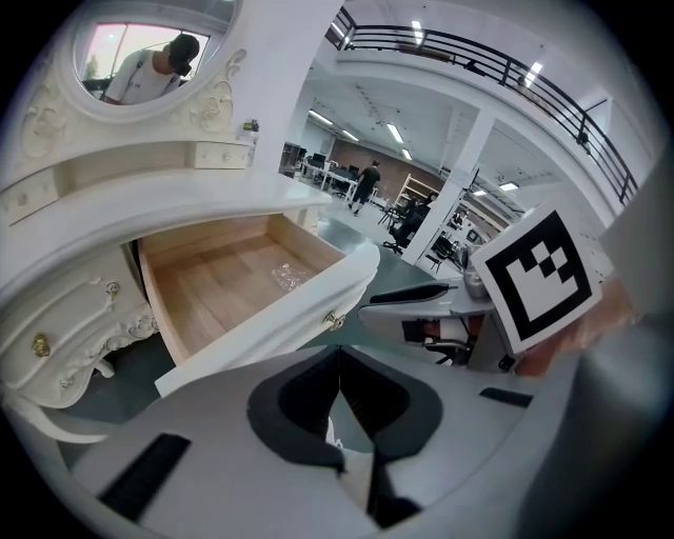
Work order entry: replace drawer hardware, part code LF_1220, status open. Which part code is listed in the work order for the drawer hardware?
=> LF_1220
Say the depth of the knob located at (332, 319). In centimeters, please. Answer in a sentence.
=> The knob located at (332, 319) has a depth from the camera of 23.8 cm.
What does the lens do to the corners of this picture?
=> The corners are dark, as in a round fisheye view.
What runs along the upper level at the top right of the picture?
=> A black metal railing runs along the upper level.
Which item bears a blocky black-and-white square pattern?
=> A printed fiducial marker
